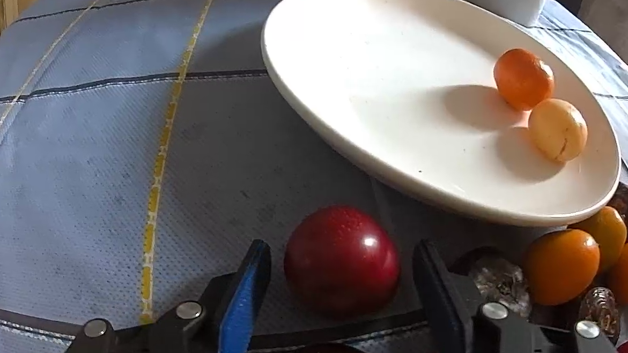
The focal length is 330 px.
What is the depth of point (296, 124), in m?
0.184
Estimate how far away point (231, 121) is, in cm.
17.8
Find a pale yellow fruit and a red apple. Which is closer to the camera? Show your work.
Pale yellow fruit: pixel (558, 130), depth ≈ 17.0 cm
Red apple: pixel (341, 267), depth ≈ 9.6 cm
Depths: 9.6 < 17.0
Closer: red apple
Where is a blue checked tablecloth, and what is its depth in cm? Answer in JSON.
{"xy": [78, 135], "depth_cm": 15.3}
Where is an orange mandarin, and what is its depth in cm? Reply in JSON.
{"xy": [524, 79], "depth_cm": 19.1}
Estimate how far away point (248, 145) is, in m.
0.168
